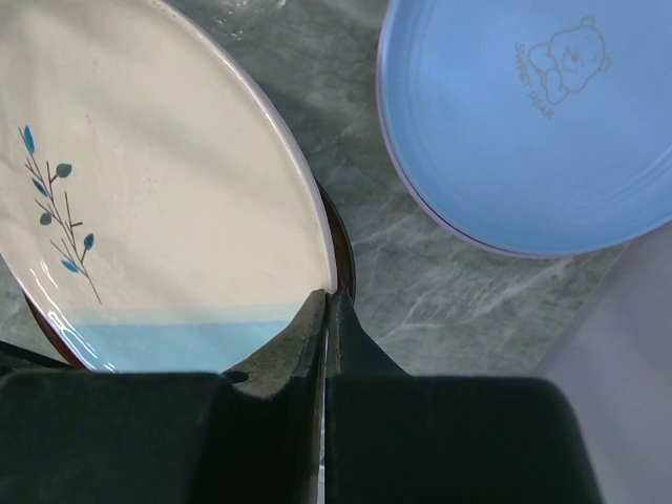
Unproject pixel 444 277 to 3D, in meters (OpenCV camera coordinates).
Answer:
(0.067, 0.019, 0.277)

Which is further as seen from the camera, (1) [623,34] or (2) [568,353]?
(2) [568,353]

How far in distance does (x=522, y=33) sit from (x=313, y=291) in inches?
7.02

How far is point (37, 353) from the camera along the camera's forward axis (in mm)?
291

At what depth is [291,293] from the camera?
15.6 cm

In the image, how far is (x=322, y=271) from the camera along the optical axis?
0.14m

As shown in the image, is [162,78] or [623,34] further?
[623,34]

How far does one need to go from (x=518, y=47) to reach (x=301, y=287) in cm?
17.4

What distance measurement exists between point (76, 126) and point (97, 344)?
0.12 metres

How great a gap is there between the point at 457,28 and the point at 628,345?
230 mm

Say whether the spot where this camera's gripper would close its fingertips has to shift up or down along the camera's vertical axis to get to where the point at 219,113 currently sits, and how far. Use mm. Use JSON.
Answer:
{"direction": "up", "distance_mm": 64}

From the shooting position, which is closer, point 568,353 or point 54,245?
point 54,245

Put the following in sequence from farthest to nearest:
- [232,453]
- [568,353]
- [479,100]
1. [568,353]
2. [479,100]
3. [232,453]

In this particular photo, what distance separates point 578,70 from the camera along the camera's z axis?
0.720 feet

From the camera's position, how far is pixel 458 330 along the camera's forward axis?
11.46 inches

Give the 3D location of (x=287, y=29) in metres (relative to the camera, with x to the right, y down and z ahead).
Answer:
(-0.031, -0.120, 0.223)

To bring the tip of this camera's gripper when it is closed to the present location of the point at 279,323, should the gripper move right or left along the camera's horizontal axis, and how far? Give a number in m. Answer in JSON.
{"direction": "left", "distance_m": 0.020}

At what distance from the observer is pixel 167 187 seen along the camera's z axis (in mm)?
162

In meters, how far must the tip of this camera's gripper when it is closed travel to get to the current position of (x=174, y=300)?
0.08

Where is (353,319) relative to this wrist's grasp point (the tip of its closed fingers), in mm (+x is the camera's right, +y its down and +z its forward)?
(8, 0, -37)

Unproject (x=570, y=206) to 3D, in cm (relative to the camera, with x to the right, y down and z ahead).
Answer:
(13.4, -2.6, 24.3)

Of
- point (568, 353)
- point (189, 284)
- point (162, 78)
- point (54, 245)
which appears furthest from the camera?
point (568, 353)

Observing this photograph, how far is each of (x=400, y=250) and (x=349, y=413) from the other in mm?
241

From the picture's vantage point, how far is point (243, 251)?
15.8 cm

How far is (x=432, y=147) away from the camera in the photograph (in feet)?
0.76

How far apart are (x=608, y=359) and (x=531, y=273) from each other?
83 mm

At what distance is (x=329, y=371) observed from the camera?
3.18 inches
